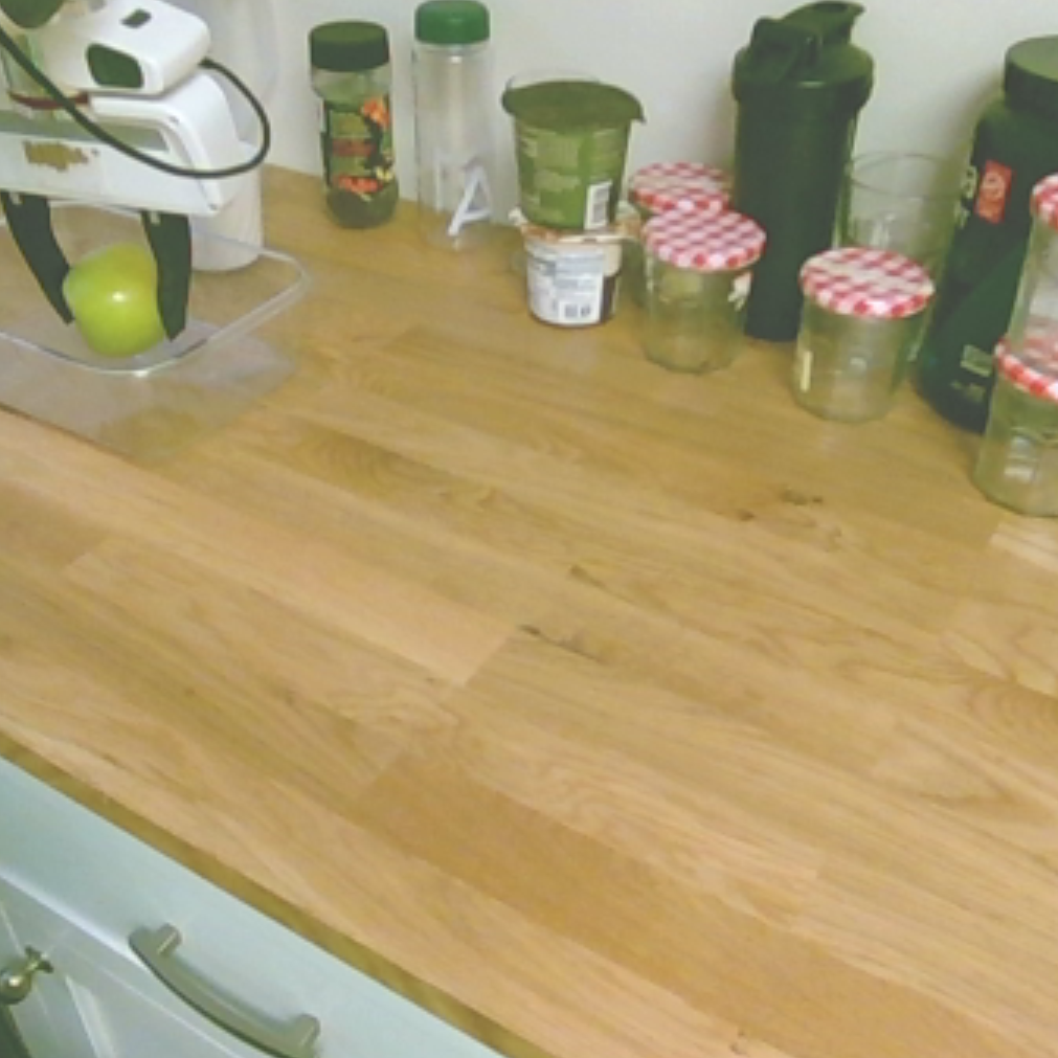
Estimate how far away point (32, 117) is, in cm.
72.2
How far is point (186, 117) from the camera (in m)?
0.69
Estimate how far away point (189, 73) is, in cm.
69.6
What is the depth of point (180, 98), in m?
0.68
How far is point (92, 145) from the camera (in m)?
0.72
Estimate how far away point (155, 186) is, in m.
0.73
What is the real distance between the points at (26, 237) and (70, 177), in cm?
7.2
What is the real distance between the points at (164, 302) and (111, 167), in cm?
9.6
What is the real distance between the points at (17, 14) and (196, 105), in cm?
12.8
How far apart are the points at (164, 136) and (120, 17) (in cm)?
6.5
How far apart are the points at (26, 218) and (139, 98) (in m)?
0.15
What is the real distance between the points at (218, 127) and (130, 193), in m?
0.07
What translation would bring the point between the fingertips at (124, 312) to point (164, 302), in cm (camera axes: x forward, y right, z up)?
-3.0, 3.5, 0.0
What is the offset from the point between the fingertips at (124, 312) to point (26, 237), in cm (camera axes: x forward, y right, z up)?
-3.5, -5.2, 4.2
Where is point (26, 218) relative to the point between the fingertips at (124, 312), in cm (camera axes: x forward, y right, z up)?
-4.5, -4.8, 5.1
